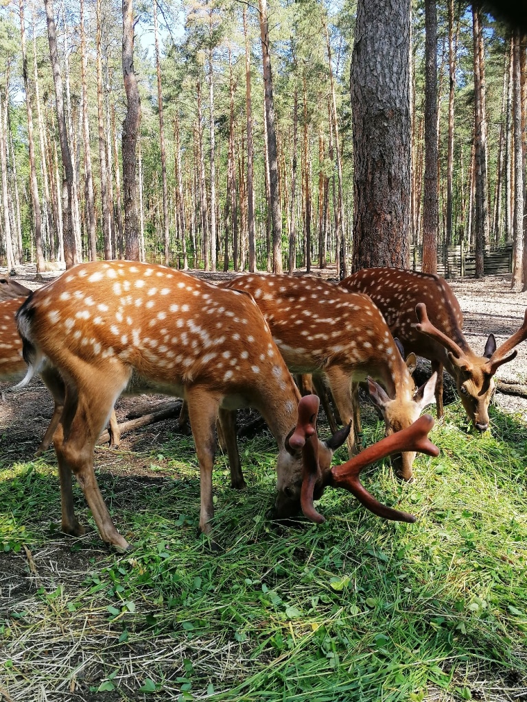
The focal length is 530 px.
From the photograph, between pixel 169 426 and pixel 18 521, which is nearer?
pixel 18 521

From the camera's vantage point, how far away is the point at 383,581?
2.90 m

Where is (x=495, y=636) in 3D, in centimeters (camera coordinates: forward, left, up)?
(254, -110, -136)

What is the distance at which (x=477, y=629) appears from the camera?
2.58 meters

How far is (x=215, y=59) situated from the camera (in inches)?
1086

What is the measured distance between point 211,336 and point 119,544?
1418mm

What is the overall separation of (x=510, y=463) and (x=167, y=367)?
2937 mm

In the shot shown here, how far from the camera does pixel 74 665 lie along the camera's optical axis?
2.36 m

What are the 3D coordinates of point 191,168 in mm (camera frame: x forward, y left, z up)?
(45844, 6158, 15705)

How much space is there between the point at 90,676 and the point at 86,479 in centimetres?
121

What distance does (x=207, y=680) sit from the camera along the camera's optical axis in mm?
2283

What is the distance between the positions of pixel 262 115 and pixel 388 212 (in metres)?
26.2

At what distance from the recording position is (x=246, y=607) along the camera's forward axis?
2.68 m

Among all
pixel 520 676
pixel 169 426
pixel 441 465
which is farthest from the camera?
pixel 169 426

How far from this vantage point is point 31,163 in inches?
982

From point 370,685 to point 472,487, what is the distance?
82.2 inches

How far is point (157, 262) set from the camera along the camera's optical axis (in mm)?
42688

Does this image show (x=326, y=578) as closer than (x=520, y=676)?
No

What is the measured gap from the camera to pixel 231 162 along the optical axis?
26953mm

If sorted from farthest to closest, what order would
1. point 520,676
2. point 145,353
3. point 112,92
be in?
point 112,92 → point 145,353 → point 520,676

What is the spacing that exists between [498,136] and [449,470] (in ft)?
131

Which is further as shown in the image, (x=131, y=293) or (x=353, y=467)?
(x=131, y=293)

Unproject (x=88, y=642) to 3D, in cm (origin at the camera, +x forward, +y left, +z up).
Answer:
(248, 81, -135)
